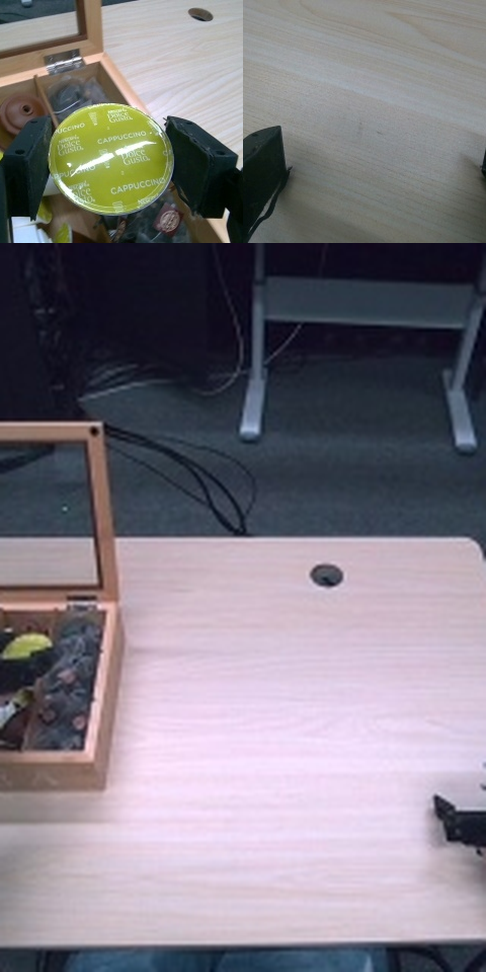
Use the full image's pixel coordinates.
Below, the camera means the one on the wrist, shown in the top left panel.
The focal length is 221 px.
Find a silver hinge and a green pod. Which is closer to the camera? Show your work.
Silver hinge: pixel (63, 61), depth ≈ 22.5 cm
Green pod: pixel (110, 157), depth ≈ 8.7 cm
Depths: 8.7 < 22.5
Answer: green pod
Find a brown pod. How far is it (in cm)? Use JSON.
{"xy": [16, 114], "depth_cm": 16.5}
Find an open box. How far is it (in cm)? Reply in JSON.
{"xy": [27, 65], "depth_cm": 21.4}
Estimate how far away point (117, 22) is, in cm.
40.6
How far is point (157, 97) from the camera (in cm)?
30.8
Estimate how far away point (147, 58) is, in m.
0.354
